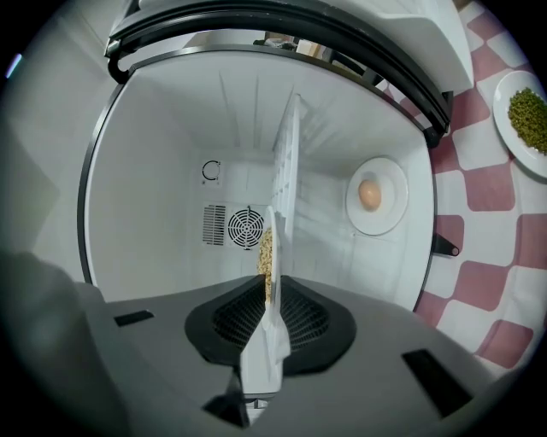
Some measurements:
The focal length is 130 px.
<question>Please report the distance between the lens and pixel (179, 218). [centimetres]</question>
<answer>22.2</answer>
<question>For this photo, is pixel (385, 180) or pixel (316, 264) closer to the camera?</question>
<answer>pixel (385, 180)</answer>
<question>Is pixel (212, 156) nearer to the camera than pixel (379, 165), or the other way round?</question>
<answer>pixel (379, 165)</answer>
<question>Pixel (227, 160): more than 51 cm from the lens or not?</question>
<answer>No</answer>
<question>Estimate the distance that separates pixel (227, 160) and pixel (212, 156). [centimetres]</question>
<answer>3.6</answer>
<question>Would you say pixel (228, 210) sits under 40 cm away from the camera?</question>
<answer>Yes</answer>
<question>How far do you reckon pixel (316, 264) is from pixel (179, 218) in centimetres?</question>
<answer>32.8</answer>
<question>Please give distance of pixel (228, 210) from pixel (379, 165). [centimetres]</question>
<answer>32.4</answer>
